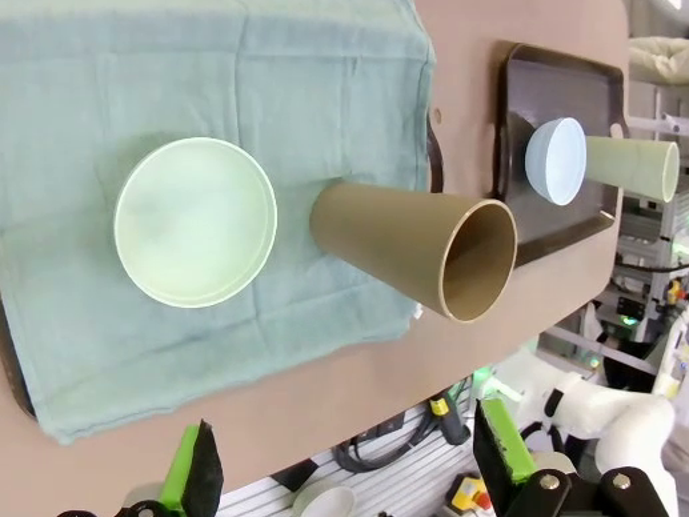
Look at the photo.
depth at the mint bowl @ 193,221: 34 centimeters
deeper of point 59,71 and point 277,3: Point 277,3
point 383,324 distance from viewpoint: 49 centimeters
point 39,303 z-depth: 29 centimeters
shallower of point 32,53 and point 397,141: Point 32,53
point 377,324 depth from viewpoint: 49 centimeters
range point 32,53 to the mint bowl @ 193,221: 16 centimeters
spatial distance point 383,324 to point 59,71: 37 centimeters
